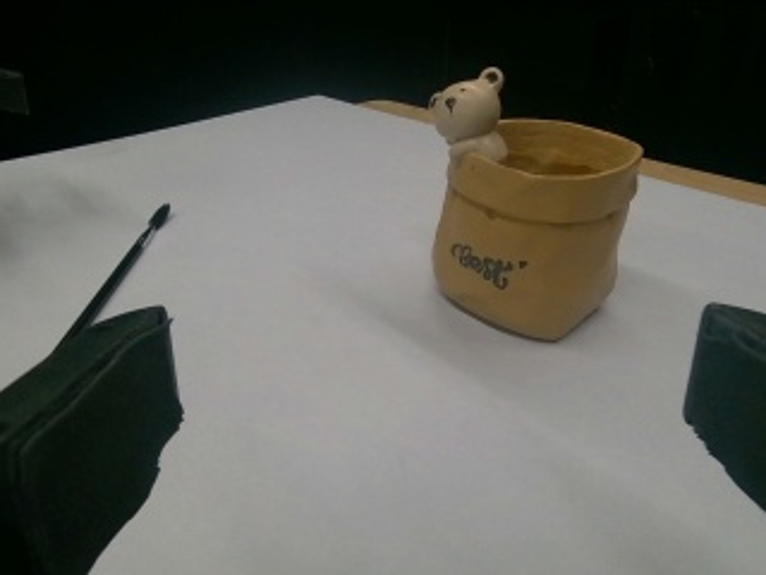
Prompt: in camera coordinates (x right, y forward, z up), what is the position of the mascara wand? use cm.
Response: (-14.7, 26.9, -0.7)

